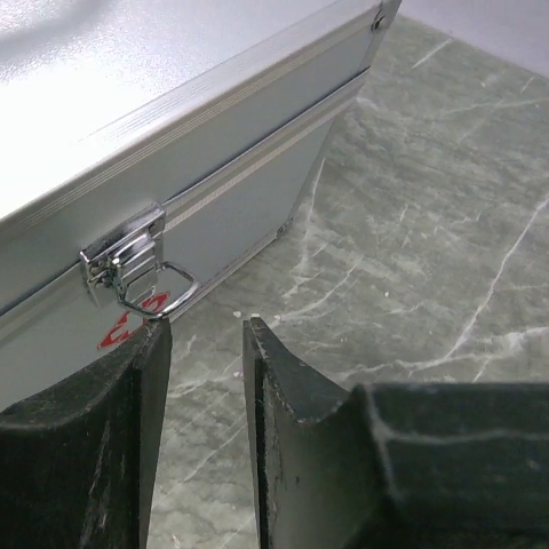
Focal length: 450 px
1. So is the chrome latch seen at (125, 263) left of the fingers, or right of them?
left
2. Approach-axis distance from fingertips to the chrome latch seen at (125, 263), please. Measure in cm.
1.0
